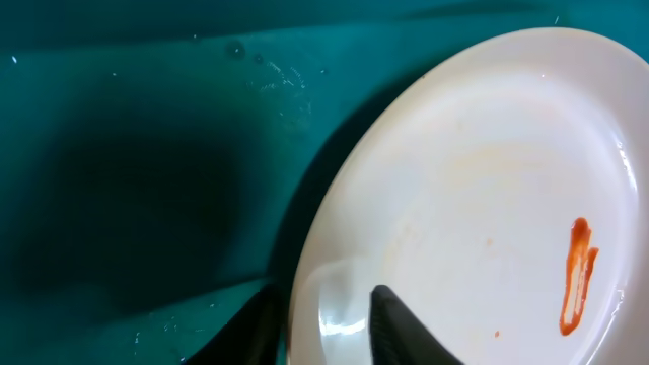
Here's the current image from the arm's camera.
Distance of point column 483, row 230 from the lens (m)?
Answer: Depth: 0.115 m.
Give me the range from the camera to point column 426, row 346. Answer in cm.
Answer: It's 6.1 cm away.
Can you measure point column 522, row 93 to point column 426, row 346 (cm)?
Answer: approx 9.1 cm
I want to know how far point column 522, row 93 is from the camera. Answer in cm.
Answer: Depth: 11.0 cm.
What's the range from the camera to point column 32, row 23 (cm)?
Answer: Looks like 7.9 cm.
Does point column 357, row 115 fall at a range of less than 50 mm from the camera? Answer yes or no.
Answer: No
